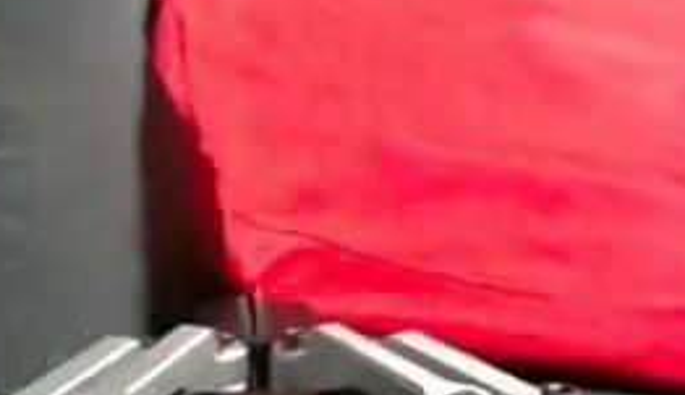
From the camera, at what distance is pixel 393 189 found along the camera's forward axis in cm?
30.1

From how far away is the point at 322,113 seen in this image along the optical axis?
12.69 inches

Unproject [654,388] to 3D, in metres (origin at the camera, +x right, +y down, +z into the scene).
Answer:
(0.093, 0.057, 0.284)

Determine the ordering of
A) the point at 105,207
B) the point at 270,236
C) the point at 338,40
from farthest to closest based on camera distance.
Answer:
1. the point at 338,40
2. the point at 270,236
3. the point at 105,207

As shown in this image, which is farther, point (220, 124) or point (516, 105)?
point (516, 105)

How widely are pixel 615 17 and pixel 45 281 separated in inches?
14.97

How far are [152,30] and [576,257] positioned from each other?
175mm

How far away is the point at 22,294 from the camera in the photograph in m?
0.211

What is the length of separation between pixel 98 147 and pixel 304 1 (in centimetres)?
15.4

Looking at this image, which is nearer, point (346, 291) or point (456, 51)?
point (346, 291)

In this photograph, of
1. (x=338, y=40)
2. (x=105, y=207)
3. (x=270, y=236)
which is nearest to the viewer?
(x=105, y=207)

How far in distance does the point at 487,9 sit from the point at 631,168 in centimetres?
11.7

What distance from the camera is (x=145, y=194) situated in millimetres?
255

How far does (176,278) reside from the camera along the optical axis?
0.778ft

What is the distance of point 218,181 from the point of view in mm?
262

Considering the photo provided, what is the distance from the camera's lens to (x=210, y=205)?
25.8cm

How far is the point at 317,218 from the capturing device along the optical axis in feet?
0.913

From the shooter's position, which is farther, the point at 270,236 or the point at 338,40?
the point at 338,40

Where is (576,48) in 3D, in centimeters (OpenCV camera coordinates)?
(11.5, -7.5, 44.3)

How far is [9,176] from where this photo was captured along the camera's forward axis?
0.786 ft

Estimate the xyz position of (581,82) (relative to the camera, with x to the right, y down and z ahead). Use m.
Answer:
(0.110, -0.055, 0.418)

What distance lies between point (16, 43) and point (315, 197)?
0.118 metres

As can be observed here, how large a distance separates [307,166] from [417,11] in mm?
151
